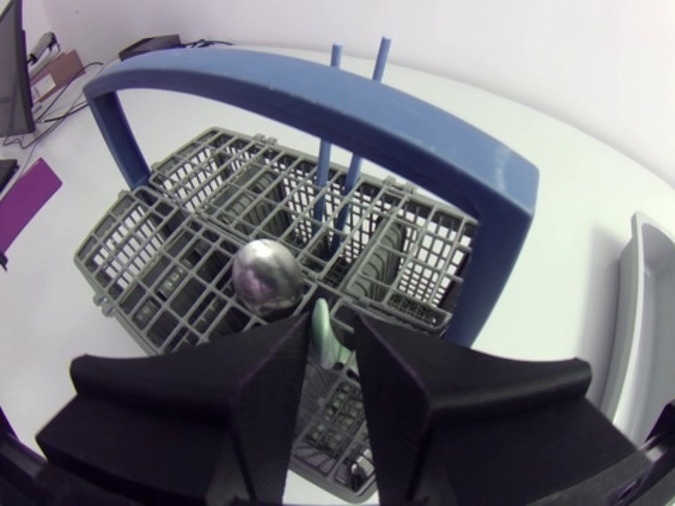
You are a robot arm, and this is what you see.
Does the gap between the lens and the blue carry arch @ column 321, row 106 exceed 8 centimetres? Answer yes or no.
No

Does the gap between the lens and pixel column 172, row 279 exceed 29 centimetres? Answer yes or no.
No

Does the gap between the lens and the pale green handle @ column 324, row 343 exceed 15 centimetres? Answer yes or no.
No

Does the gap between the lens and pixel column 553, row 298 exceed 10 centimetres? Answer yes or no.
Yes

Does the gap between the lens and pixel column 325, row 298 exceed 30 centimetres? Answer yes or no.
No

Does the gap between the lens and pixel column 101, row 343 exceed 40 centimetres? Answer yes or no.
No

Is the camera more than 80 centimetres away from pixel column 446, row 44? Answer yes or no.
No

